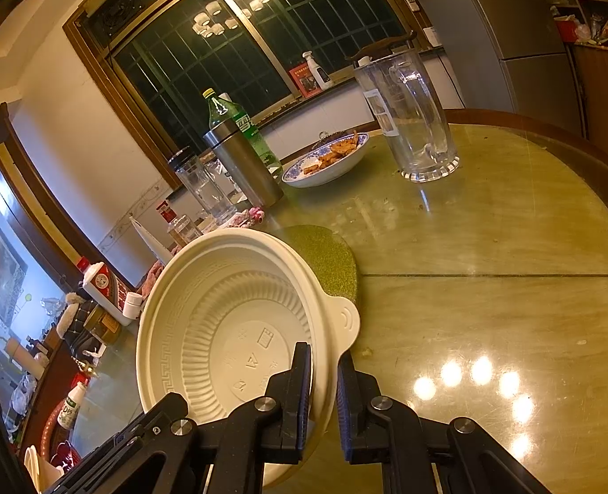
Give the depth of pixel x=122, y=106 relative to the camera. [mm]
1309mm
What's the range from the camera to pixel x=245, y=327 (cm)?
17.5cm
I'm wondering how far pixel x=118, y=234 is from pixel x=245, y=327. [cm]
205.1cm
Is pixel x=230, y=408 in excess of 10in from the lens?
no
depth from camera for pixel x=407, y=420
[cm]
6.3cm
